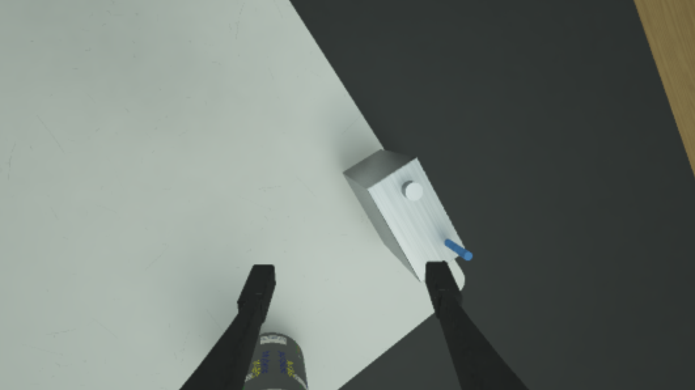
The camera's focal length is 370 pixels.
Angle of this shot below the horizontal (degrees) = 74
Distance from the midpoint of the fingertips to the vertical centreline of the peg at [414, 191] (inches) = 2.0
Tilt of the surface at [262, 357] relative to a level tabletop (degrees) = 90
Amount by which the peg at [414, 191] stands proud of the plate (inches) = 0.3
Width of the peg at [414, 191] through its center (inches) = 0.4
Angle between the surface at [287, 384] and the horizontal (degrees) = 90
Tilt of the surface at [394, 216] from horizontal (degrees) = 0
